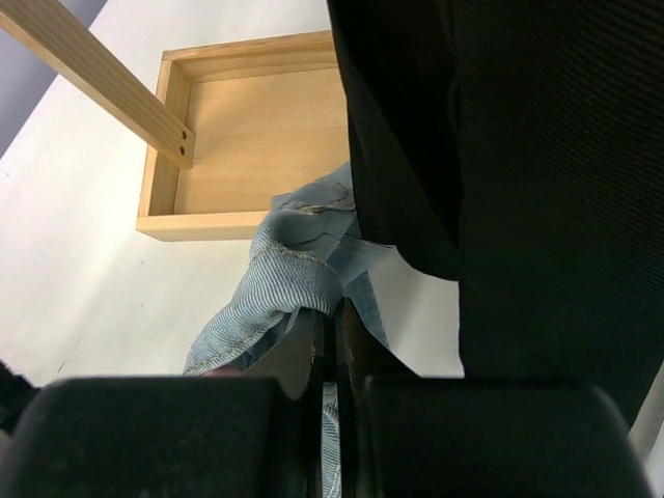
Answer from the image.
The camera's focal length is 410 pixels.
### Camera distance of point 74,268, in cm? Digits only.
51.8

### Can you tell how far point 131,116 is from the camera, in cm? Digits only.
40.7

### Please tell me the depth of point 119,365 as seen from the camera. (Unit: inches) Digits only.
18.6

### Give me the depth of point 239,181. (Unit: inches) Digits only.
19.6

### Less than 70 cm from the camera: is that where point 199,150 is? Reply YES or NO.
YES

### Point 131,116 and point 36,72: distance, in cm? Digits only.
35.7

